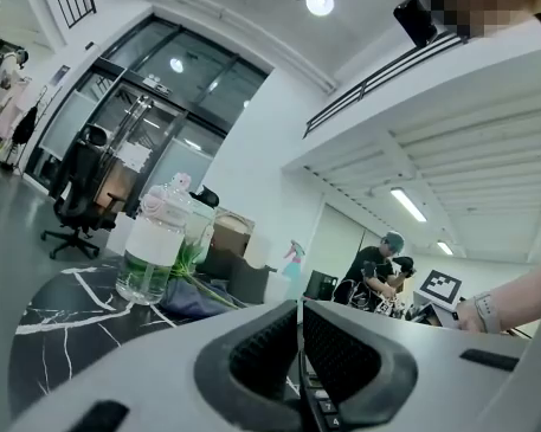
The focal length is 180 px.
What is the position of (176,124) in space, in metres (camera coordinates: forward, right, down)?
(3.034, -1.792, -1.677)

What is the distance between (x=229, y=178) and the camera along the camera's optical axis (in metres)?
3.11

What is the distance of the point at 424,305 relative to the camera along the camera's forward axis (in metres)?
0.17

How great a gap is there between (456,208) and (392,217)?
164.0 centimetres

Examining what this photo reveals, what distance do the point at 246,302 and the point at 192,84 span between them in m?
4.20

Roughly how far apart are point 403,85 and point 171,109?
12.107ft

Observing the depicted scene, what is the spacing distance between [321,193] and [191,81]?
11.915 feet

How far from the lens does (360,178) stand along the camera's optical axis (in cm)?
303.1

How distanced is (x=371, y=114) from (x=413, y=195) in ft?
6.57

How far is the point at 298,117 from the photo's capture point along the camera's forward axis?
353.5 cm

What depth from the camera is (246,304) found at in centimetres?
40.2

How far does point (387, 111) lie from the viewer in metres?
1.32

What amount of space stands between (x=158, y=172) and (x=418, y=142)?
401.7 centimetres

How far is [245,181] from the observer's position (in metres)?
3.20

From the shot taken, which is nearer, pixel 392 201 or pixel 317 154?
pixel 317 154

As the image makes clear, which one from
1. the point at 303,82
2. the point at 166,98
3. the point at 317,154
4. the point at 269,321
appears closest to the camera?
the point at 269,321

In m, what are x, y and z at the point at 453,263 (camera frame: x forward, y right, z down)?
(3.517, 5.311, 1.454)

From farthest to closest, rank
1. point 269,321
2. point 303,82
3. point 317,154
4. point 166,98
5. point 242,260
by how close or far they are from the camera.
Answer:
point 303,82 > point 166,98 > point 317,154 > point 242,260 > point 269,321

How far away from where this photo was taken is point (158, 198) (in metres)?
0.24

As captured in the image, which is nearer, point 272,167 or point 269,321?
point 269,321

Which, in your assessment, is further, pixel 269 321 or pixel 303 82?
pixel 303 82

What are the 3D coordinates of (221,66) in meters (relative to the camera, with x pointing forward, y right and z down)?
(3.272, -1.184, -3.252)

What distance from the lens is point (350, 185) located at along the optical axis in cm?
345.3
